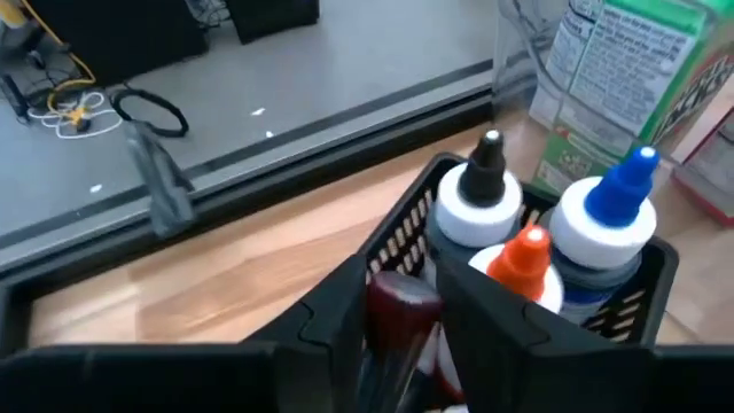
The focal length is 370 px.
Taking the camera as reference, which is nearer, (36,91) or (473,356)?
(473,356)

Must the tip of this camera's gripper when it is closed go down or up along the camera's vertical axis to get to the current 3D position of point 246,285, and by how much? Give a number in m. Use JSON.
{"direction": "down", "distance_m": 0.025}

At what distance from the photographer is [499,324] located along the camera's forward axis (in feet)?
0.217

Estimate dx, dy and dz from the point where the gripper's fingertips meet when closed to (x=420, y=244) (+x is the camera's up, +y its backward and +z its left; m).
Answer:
(0.001, -0.089, -0.017)

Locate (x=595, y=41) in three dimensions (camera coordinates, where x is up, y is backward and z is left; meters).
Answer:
(0.070, -0.153, -0.094)

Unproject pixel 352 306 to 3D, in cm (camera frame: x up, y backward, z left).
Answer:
(-2.0, -7.8, 0.4)

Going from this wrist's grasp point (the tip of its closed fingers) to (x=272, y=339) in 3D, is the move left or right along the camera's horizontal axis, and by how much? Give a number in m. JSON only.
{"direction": "left", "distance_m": 0.026}

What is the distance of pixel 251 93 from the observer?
181.2cm

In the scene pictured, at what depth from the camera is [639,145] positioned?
15.0cm

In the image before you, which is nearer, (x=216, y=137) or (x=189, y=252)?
(x=189, y=252)

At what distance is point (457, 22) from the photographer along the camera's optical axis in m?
2.048

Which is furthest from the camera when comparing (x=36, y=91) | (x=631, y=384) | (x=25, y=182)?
(x=36, y=91)

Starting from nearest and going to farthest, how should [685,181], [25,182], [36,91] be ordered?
[685,181], [25,182], [36,91]

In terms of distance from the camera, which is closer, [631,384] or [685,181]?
[631,384]

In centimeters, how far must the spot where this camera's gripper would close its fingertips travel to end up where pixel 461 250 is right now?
3.1

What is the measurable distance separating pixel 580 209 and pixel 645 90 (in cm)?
7.0

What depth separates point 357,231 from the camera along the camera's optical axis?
0.234 m

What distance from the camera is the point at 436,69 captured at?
181.1 centimetres

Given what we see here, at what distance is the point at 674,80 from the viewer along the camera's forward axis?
137mm

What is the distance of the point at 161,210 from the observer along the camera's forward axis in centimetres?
21.9

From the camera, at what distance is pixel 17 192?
159.2 cm

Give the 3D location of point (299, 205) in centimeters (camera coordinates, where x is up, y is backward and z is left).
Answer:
(0.3, -24.9, 4.7)

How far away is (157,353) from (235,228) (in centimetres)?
21.8

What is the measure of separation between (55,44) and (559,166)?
2.711m

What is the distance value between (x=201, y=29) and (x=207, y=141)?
81.6cm

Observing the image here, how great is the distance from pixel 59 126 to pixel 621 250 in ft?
7.918

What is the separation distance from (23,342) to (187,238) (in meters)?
0.100
